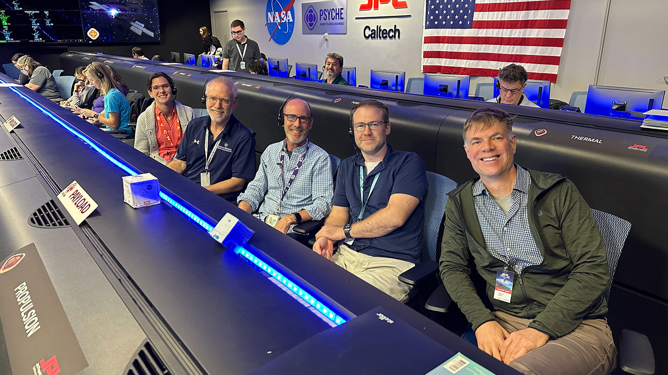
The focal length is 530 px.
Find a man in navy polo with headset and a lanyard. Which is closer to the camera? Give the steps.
Man in navy polo with headset: at (375, 206), depth ≈ 261.0 cm
Lanyard: at (292, 176), depth ≈ 294.3 cm
Comparison: 261.0 < 294.3
Closer to the camera: man in navy polo with headset
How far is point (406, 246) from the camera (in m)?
2.488
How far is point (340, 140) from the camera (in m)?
3.542
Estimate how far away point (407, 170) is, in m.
2.474
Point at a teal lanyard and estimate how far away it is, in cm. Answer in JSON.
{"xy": [362, 191], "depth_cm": 264.8}
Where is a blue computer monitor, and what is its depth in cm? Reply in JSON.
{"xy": [622, 101], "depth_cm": 357.1}
